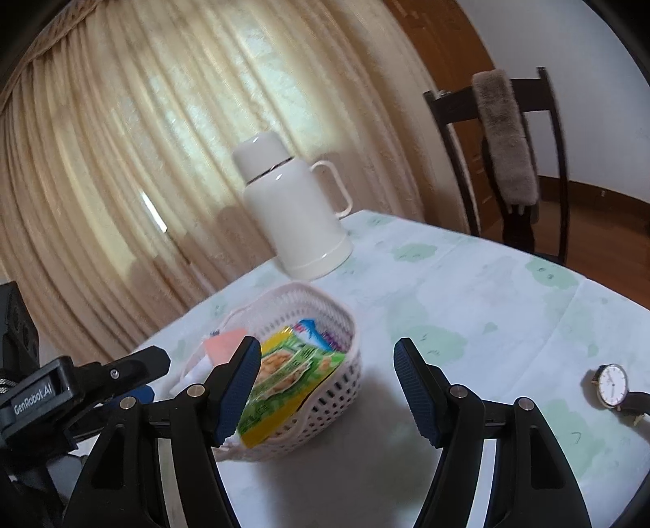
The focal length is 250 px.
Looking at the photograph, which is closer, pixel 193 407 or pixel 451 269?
pixel 193 407

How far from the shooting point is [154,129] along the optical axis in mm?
649

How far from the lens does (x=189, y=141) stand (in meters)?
0.751

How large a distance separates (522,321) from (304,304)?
21.5 cm

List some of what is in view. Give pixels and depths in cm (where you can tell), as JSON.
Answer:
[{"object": "pink packet", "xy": [224, 345], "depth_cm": 20.4}, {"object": "dark chair", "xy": [537, 95]}, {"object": "white slotted basket", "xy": [345, 382], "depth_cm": 15.1}, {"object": "table", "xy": [467, 284], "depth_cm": 23.5}, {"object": "wristwatch", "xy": [614, 386]}, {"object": "white thermos jug", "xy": [293, 207], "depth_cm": 36.3}]

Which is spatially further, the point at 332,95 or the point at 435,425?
the point at 332,95

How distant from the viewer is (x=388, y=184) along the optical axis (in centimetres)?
103.6

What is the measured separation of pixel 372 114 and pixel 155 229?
96.9 cm

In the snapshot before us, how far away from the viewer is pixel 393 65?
2.514 ft

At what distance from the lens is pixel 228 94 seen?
0.724 metres

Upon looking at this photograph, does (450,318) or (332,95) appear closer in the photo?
(450,318)

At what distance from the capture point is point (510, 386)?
0.427 ft

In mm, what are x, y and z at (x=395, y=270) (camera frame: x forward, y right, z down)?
(321, 92, -6)

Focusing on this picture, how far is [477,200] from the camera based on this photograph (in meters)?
1.365

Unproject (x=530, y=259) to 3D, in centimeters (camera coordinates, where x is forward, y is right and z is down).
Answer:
(20.9, 22.7, -1.7)

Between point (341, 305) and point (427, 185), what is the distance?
1.092 m

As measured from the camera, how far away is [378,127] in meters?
0.908

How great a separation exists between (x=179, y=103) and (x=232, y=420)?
1.016 metres
